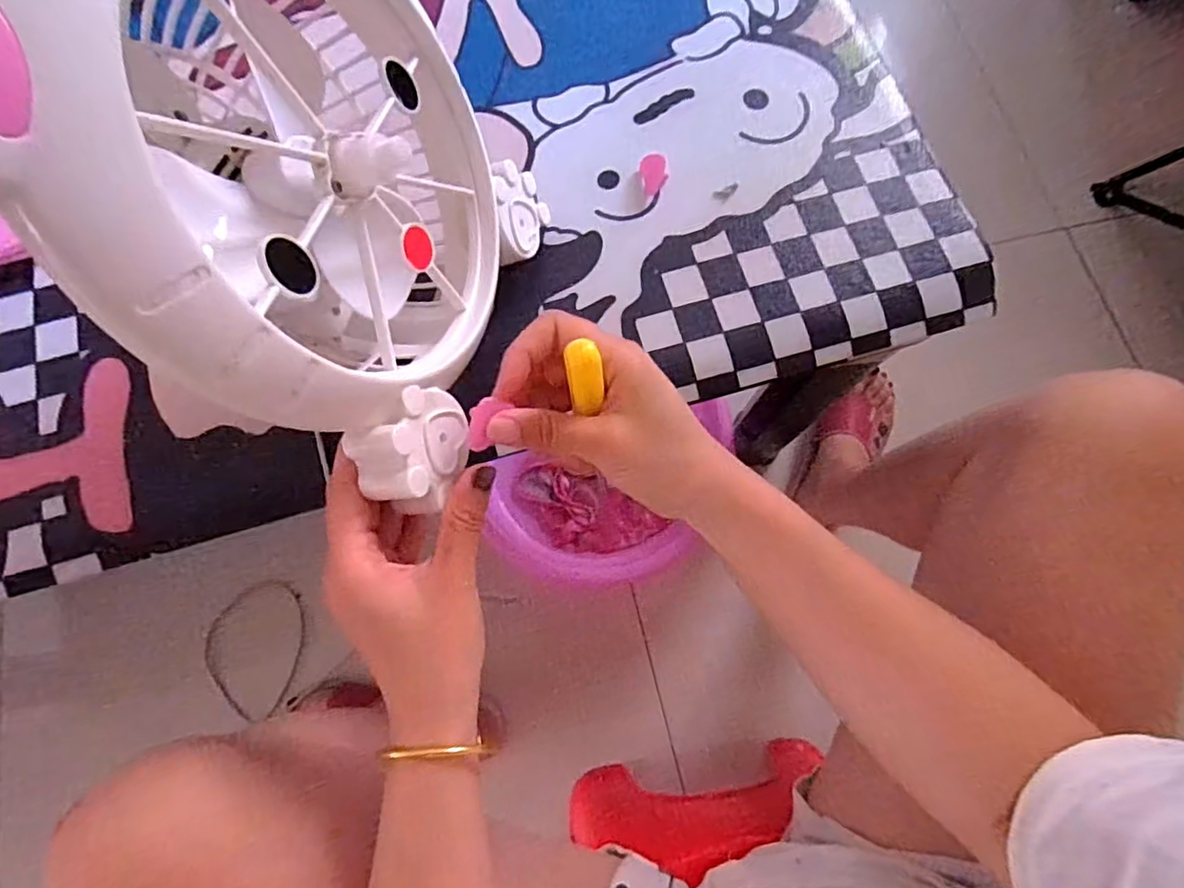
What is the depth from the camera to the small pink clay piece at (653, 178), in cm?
43.0
